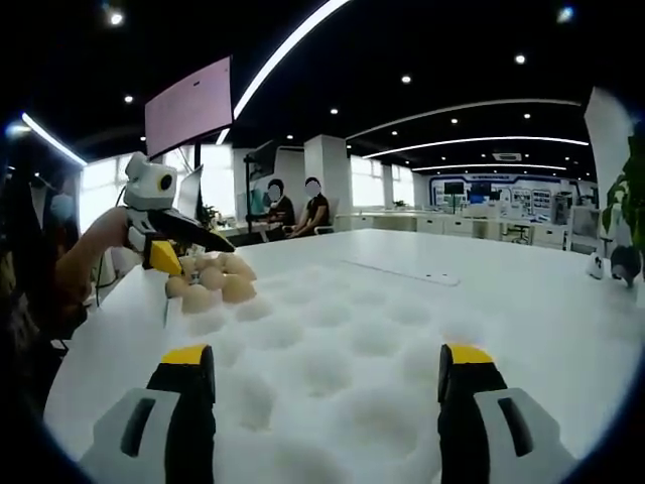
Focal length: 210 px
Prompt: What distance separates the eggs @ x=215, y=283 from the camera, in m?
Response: 0.259 m, roughly.

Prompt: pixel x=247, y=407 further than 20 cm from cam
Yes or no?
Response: No

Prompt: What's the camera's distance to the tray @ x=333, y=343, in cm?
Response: Looks like 14.8 cm.

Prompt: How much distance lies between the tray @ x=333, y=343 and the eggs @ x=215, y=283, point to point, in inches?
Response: Just about 7.6 in.

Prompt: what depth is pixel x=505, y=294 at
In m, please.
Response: It's 0.234 m away.

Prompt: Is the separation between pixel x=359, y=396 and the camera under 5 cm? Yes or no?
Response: No

